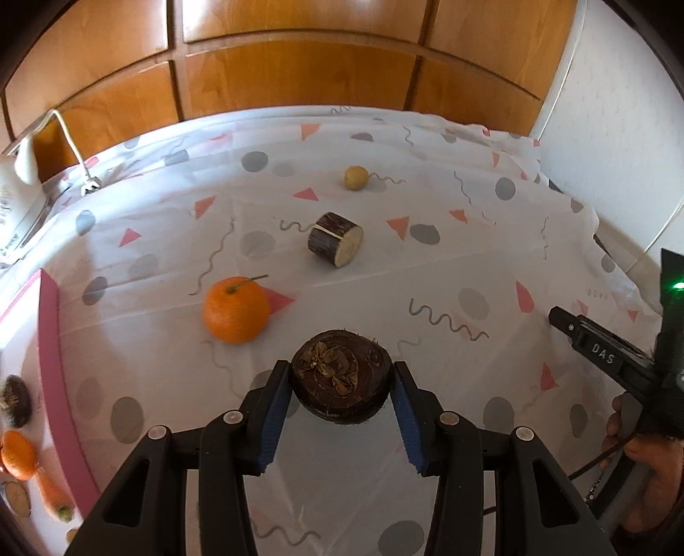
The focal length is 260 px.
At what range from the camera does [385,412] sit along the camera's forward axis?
14.1 cm

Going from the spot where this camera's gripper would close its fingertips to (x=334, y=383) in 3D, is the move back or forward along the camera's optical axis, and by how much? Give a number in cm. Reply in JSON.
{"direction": "back", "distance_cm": 2.7}

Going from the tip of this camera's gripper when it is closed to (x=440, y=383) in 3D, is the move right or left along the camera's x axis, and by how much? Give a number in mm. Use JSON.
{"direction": "right", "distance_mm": 66}

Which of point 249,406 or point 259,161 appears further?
point 259,161

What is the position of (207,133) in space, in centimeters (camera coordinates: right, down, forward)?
(-18.7, -23.3, 28.3)

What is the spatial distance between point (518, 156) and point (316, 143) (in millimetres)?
385

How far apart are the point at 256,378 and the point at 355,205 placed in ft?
0.592

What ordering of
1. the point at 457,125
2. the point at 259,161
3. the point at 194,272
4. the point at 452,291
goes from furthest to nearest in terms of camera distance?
1. the point at 457,125
2. the point at 259,161
3. the point at 452,291
4. the point at 194,272

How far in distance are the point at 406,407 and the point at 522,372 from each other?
14.1 centimetres

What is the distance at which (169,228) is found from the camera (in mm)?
201

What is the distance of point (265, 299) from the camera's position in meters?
0.153

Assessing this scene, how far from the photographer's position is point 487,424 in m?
0.139

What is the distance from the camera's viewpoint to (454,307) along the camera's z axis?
0.190 meters

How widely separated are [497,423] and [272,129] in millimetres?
359

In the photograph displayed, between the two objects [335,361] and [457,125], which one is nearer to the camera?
[335,361]

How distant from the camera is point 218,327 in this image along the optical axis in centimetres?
13.7

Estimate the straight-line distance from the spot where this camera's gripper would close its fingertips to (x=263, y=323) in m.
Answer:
0.053

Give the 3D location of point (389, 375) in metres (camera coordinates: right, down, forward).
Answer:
(0.022, 0.033, 0.109)

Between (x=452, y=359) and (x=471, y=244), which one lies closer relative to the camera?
(x=452, y=359)

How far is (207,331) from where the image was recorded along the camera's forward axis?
156 mm

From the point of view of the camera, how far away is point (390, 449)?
12.8 cm

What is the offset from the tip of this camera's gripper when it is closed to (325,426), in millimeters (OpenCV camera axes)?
(-8, 36, 3)

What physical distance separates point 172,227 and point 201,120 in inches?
8.88

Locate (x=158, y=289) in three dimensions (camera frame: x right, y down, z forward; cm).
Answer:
(-13.8, -0.7, 16.6)

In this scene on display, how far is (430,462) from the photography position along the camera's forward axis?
0.061 metres

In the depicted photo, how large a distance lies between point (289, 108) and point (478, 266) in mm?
351

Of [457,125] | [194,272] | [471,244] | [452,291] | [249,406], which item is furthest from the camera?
[457,125]
